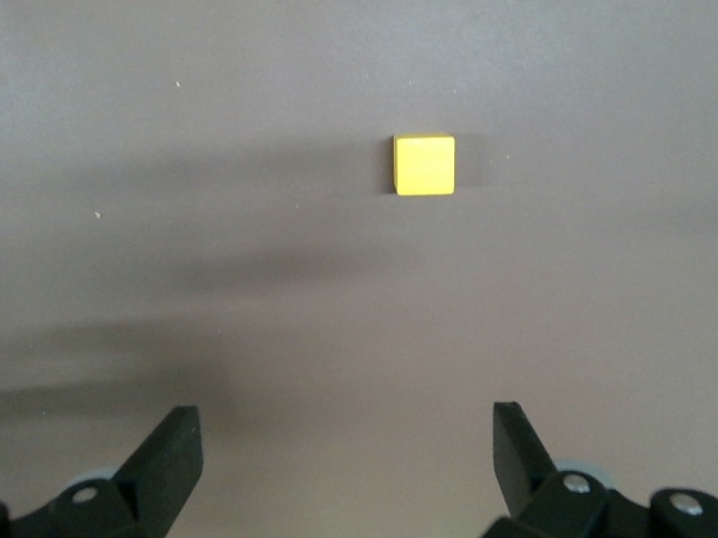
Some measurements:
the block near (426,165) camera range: 43 centimeters
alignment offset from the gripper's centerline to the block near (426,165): Right by 5 centimeters and up by 8 centimeters
